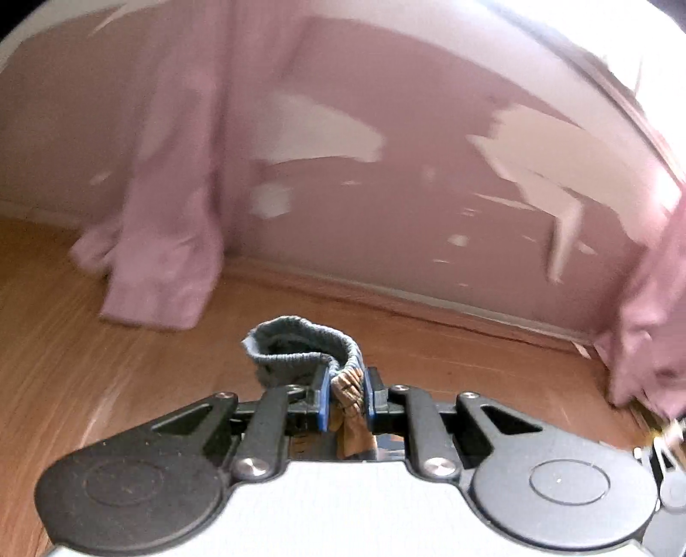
Q1. Pick the nearer of the surface at [309, 98] and the surface at [251, 229]. Answer in a sentence.
A1. It looks like the surface at [309, 98] is nearer.

Q2. Depth to the surface at [393, 369], please. Tell me briefly.
A2. Roughly 39.9 cm from the viewpoint.

Q3. What is the true 3D distance from the surface at [393, 369] to the surface at [413, 223]? Tell me briefly.
A3. Looks like 26.9 cm.

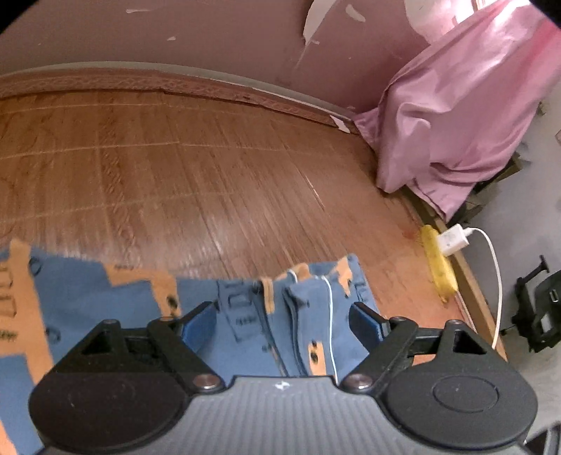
Q4. Pick the nearer of the surface at [182, 179] and the surface at [286, 212]. Answer in a sentence.
A4. It looks like the surface at [182, 179] is nearer.

Q5. Depth to the surface at [245, 284], please. Tell me briefly.
A5. Roughly 18.9 cm from the viewpoint.

Q6. What is the true 3D distance from the surface at [381, 111] to the surface at [286, 212]? Tell me briefly.
A6. Looks like 37.1 cm.

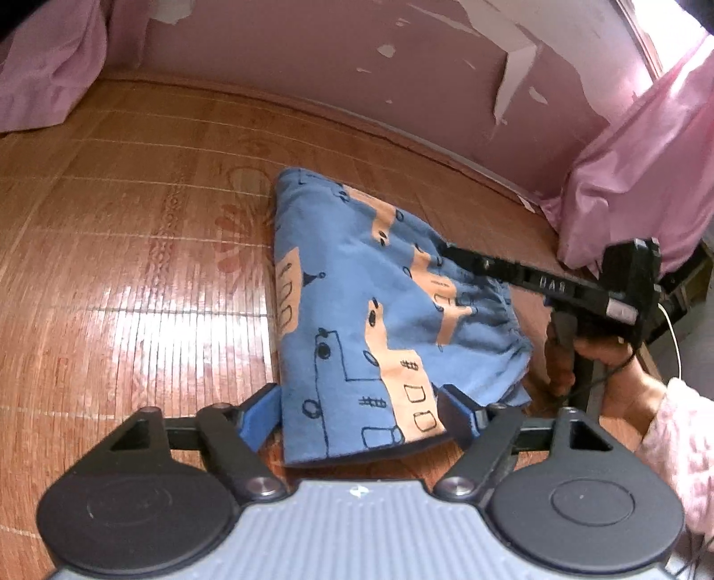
Q7. Pick the nearer of the surface at [377, 145] and the surface at [119, 437]. Answer in a sentence.
A7. It looks like the surface at [119, 437] is nearer.

Q8. Depth to the surface at [310, 563], please. Tell me briefly.
A8. Roughly 4.0 cm from the viewpoint.

Q9. What is the true 3D distance from the surface at [119, 437] to the surface at [310, 563]? Tell me briefly.
A9. Looks like 6.6 cm.

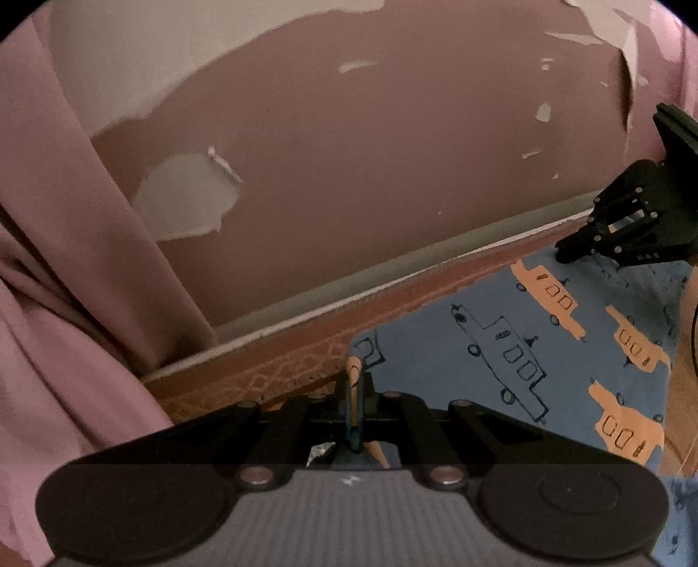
Q10. Pick the nearer of the surface at [219, 222] and the surface at [93, 237]. Answer in a sentence.
A10. It looks like the surface at [93, 237] is nearer.

Q11. Depth to the surface at [203, 271], please. Tell me briefly.
A11. Roughly 21.2 cm from the viewpoint.

Q12. What is the true 3D distance from the surface at [203, 271] to the surface at [320, 142]? Tell me briefly.
A12. Looks like 12.0 cm.

